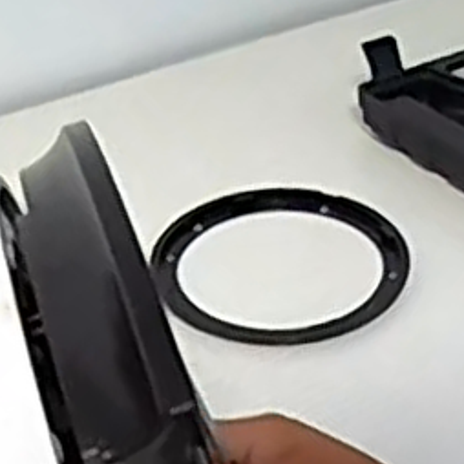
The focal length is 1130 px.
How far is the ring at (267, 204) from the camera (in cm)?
59.6
